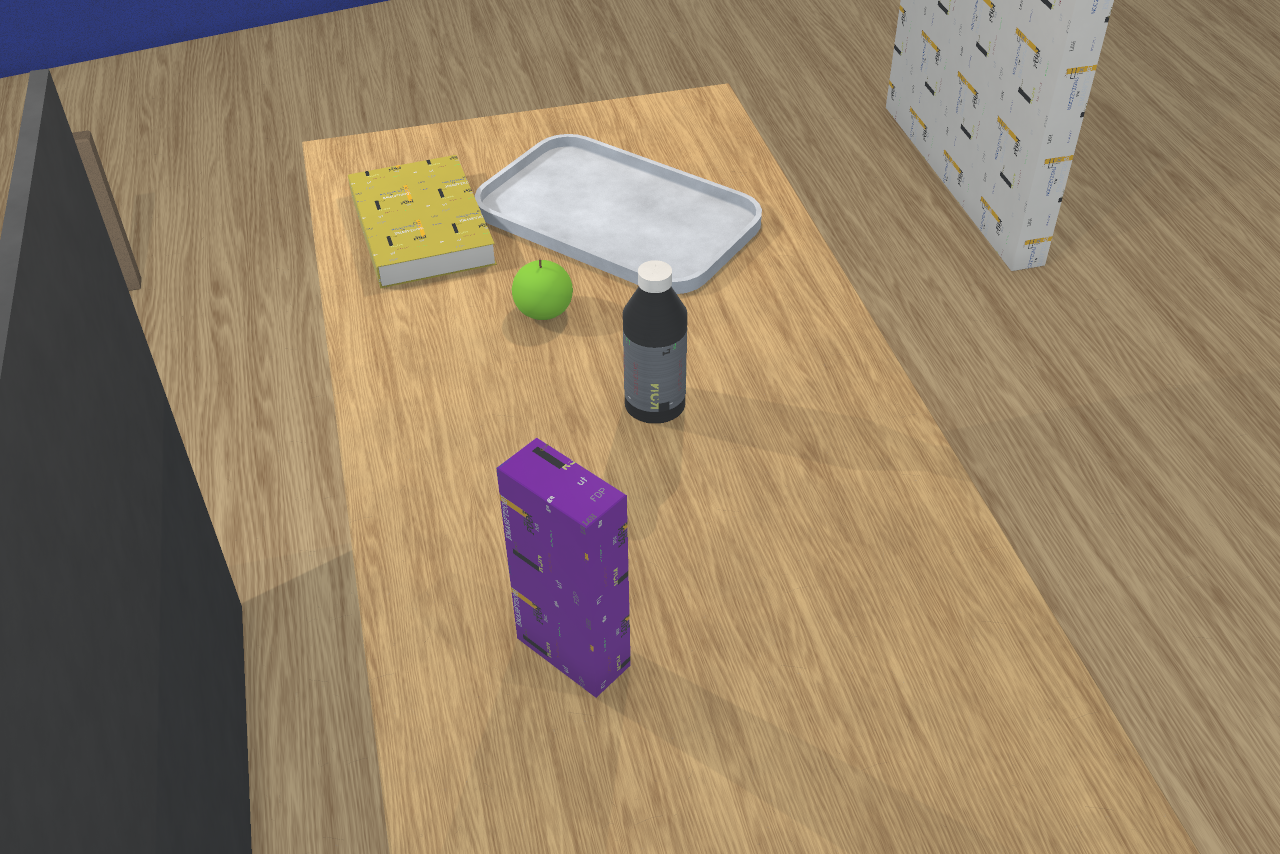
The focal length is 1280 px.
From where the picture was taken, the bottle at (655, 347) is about 1.14 meters away.
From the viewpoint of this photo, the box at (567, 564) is 0.90 meters away.
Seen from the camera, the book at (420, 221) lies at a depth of 1.40 meters.
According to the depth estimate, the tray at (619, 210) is 1.45 meters from the camera.
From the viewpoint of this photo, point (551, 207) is 1.46 meters away.
